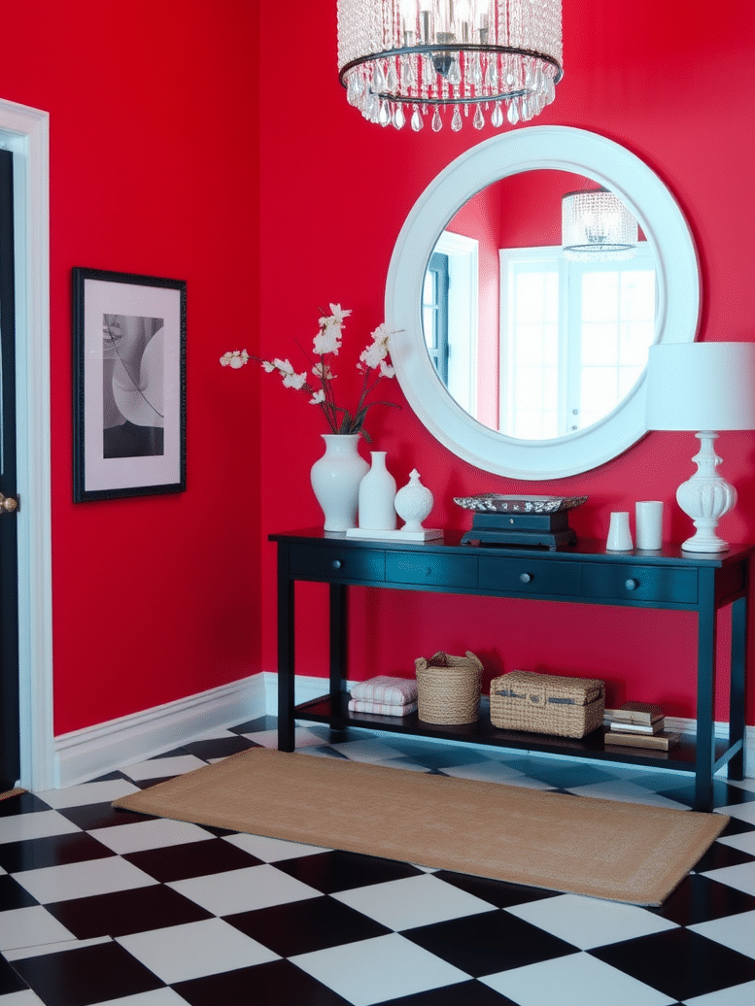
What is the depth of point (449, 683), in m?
4.402
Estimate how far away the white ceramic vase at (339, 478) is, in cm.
471.1
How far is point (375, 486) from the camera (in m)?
4.598
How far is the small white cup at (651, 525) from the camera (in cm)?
414.1
